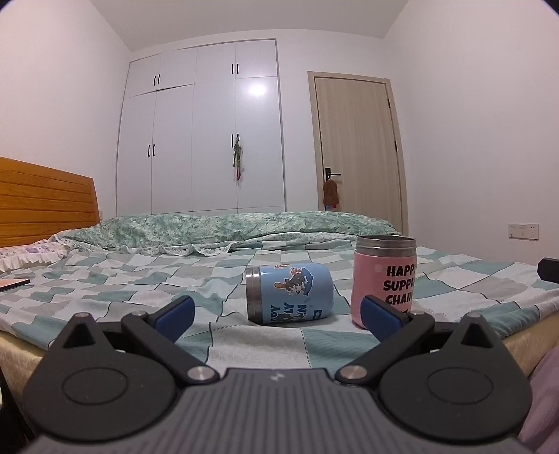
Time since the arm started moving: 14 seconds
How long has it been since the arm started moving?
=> It has been 14 seconds since the arm started moving.
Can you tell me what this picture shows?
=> A gripper reaches over a bed with a patterned green and white cover, where a blue item and a pink item with lettering rest, with a white wardrobe and a door behind.
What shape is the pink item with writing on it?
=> Roughly cylindrical
Work out which of the spot at pixel column 290, row 295 and point column 421, row 151 is closer to the camera.
=> The spot at pixel column 290, row 295
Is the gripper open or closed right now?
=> The gripper is open.
